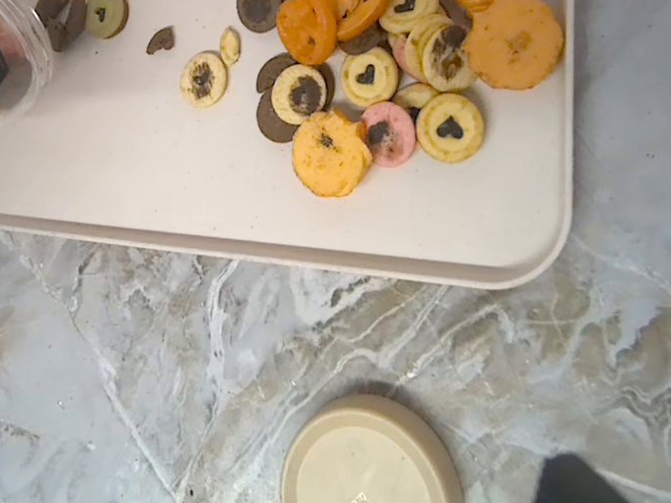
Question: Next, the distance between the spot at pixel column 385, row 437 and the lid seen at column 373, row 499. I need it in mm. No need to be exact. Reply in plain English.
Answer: The lid seen at column 373, row 499 lies at a distance from the spot at pixel column 385, row 437 of about 26 millimeters.

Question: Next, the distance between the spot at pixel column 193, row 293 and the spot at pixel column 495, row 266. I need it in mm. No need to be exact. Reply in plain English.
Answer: The spot at pixel column 495, row 266 lies at a distance from the spot at pixel column 193, row 293 of about 163 millimeters.

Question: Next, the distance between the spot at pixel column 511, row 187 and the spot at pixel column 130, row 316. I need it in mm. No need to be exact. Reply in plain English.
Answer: The spot at pixel column 130, row 316 lies at a distance from the spot at pixel column 511, row 187 of about 224 millimeters.

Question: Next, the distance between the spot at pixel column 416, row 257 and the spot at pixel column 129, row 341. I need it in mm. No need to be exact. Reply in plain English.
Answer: The spot at pixel column 129, row 341 lies at a distance from the spot at pixel column 416, row 257 of about 176 millimeters.

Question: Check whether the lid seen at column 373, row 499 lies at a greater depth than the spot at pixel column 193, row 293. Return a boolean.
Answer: False

